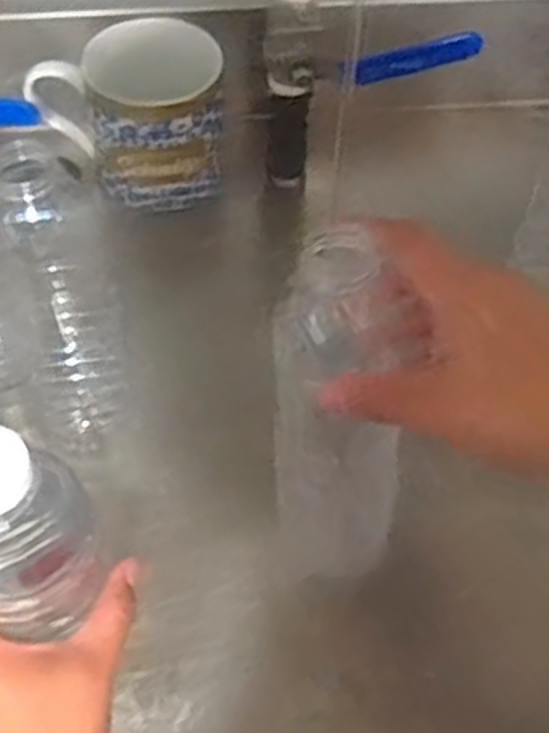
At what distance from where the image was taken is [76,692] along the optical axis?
16.23 inches

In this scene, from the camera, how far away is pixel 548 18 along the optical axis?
2.255 ft

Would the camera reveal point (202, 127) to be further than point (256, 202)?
No

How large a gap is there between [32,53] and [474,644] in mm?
468

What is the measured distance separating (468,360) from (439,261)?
0.042 meters

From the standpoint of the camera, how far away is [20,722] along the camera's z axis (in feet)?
1.331

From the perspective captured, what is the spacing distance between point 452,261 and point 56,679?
0.234 meters

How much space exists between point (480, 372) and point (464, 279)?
0.038 m

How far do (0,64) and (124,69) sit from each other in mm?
103

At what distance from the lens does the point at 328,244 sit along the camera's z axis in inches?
16.17

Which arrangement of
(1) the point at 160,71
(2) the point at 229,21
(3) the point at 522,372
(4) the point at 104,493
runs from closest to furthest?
1. (3) the point at 522,372
2. (4) the point at 104,493
3. (1) the point at 160,71
4. (2) the point at 229,21

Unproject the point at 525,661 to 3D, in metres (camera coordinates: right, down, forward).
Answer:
(0.139, 0.163, 0.554)

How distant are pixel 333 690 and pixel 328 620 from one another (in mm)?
35

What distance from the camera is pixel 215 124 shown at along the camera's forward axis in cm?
62.7

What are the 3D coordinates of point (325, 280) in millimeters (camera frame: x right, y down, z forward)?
(21, -36, 402)

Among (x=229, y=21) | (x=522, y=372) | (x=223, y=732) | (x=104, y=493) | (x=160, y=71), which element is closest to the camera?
(x=522, y=372)

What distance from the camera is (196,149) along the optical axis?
24.94 inches

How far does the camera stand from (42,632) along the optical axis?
0.422 m

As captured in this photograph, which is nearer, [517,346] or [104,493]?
[517,346]

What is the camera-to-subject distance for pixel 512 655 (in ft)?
1.826

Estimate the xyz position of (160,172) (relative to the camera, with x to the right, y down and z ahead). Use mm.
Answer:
(-75, -129, 639)

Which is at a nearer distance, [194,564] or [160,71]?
[194,564]

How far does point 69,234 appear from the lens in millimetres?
675
